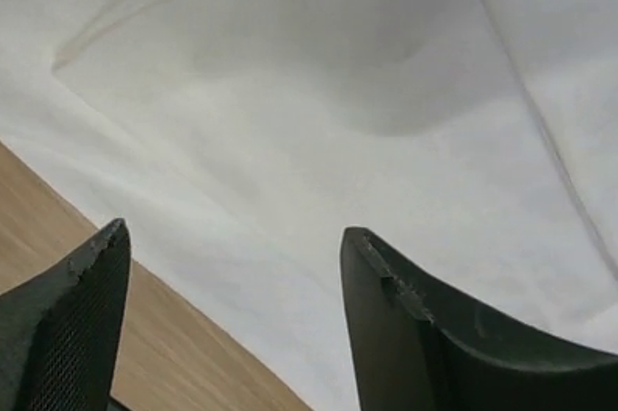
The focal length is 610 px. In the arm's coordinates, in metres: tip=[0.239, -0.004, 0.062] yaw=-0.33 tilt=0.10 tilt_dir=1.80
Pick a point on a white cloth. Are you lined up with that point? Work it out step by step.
White cloth: at (445, 21)
Where the gripper would land: (248, 100)
Gap right in the picture ≈ 0.052 m
Gap up in the picture ≈ 0.031 m
Picture right, in the arm's axes = (cos(yaw), sin(yaw)) = (cos(-0.33), sin(-0.33)) = (0.946, -0.324)
Picture up, in the arm's axes = (-sin(yaw), cos(yaw)) = (0.324, 0.946)
Move = gap right × picture right + gap up × picture up = 0.052 × (0.946, -0.324) + 0.031 × (0.324, 0.946) = (0.059, 0.012) m
New position = tip + move = (0.239, -0.004) + (0.059, 0.012) = (0.298, 0.008) m
Distance to move = √(0.059² + 0.012²) = 0.060 m
Lined up (within 0.02 m)? 0.060 ≥ 0.02, so no
